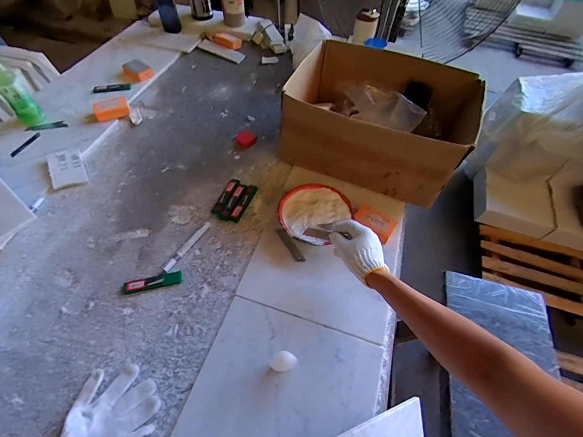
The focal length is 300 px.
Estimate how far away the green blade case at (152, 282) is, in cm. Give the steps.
Edges: (121, 288), (182, 276)
Physical size ≈ 12.9 cm
Size in pixels = √((182 - 121)² + (288 - 276)²) = 62 px
Distance from the camera = focal length × physical size / size in pixels = 300 × 12.9 / 62 = 62.4 cm
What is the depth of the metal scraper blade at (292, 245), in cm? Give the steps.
Edges: (279, 228), (302, 262)
Physical size ≈ 9.3 cm
Size in pixels = √((302 - 279)² + (262 - 228)²) = 41 px
Distance from the camera = focal length × physical size / size in pixels = 300 × 9.3 / 41 = 68.0 cm
